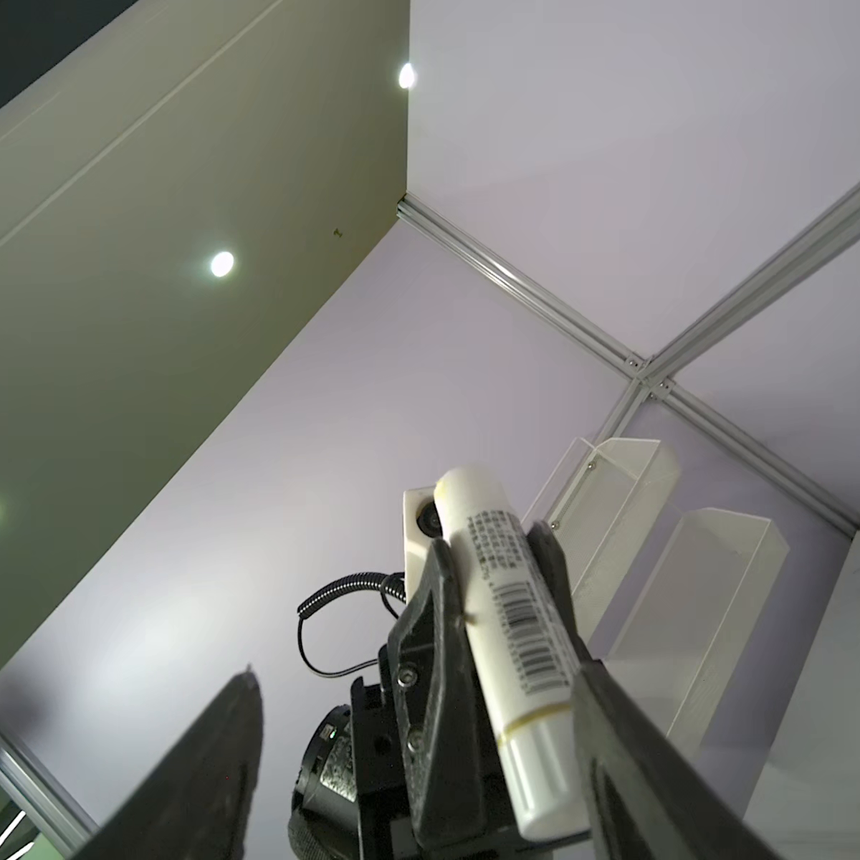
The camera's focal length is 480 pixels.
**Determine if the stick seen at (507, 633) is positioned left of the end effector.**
No.

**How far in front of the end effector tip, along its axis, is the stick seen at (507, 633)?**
About 0.02 meters.

